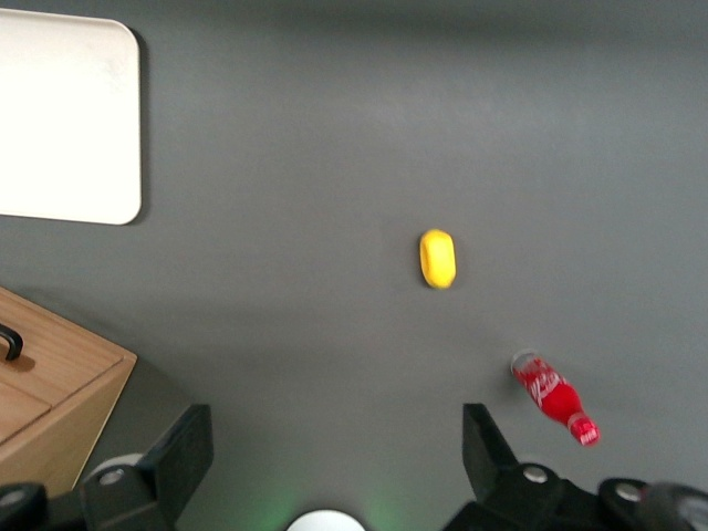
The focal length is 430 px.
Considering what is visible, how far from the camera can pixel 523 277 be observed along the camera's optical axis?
0.63 metres

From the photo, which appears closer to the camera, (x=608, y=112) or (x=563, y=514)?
(x=563, y=514)

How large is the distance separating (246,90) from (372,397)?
48.5cm

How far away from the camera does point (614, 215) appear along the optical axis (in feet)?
2.02

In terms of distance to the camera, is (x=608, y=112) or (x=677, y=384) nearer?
(x=608, y=112)

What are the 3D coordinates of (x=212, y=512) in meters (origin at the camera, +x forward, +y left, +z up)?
(0.702, 0.243, -0.410)

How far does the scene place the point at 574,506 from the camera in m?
0.09

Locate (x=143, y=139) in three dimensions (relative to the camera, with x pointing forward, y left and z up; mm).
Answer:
(585, 299, 175)

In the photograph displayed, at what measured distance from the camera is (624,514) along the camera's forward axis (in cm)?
8.4

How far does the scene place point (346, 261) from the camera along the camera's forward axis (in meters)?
0.62

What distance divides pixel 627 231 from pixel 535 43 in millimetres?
298

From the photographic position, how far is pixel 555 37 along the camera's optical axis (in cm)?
56.7

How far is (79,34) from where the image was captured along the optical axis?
0.56 metres

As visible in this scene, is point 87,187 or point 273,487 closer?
point 87,187

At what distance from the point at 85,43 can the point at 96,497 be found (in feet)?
2.16

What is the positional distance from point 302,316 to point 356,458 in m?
0.25

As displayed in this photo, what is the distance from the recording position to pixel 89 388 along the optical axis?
0.53 m

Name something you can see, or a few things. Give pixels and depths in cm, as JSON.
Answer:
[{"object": "coke bottle", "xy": [552, 396], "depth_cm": 53.4}, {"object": "oak drawer cabinet", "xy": [44, 387], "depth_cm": 49.8}, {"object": "pale cream tray", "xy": [66, 111], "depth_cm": 57.6}]
